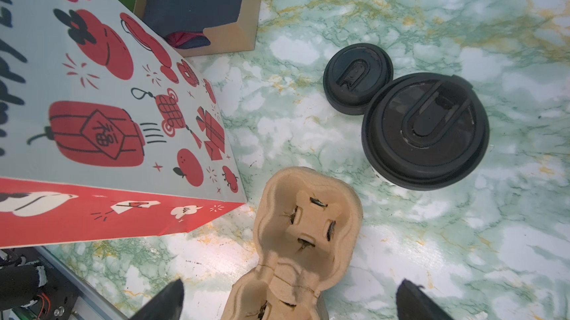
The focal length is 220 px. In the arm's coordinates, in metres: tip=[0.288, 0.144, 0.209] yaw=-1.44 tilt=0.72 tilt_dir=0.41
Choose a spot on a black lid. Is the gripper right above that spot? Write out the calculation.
Black lid: at (424, 128)
Going straight down, the gripper lands at: (319, 250)
Error right in the picture ~ 0.087 m
Error up in the picture ~ 0.091 m
Picture right, in the arm's axes = (cos(yaw), sin(yaw)) = (cos(-1.44), sin(-1.44)) = (0.130, -0.991)
Picture up, in the arm's axes = (-sin(yaw), cos(yaw)) = (0.991, 0.130)
Move = error right * picture right + error up * picture up = 0.087 * (0.130, -0.991) + 0.091 * (0.991, 0.130) = (0.101, -0.074) m
Target = tip + move = (0.288, 0.144) + (0.101, -0.074) = (0.389, 0.070) m
Length of the move = sqrt(0.101**2 + (-0.074)**2) = 0.125 m
Lined up (within 0.02 m)? 0.125 >= 0.02, so no
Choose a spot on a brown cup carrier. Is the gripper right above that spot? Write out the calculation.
Brown cup carrier: at (299, 221)
Going straight down, the gripper lands at: (319, 250)
Error right in the picture ~ -0.022 m
Error up in the picture ~ 0.030 m
Picture right, in the arm's axes = (cos(yaw), sin(yaw)) = (cos(-1.44), sin(-1.44)) = (0.130, -0.991)
Picture up, in the arm's axes = (-sin(yaw), cos(yaw)) = (0.991, 0.130)
Move = error right * picture right + error up * picture up = -0.022 * (0.130, -0.991) + 0.030 * (0.991, 0.130) = (0.027, 0.026) m
Target = tip + move = (0.288, 0.144) + (0.027, 0.026) = (0.315, 0.170) m
Length of the move = sqrt(0.027**2 + 0.026**2) = 0.037 m
Lined up (within 0.02 m)? 0.037 >= 0.02, so no
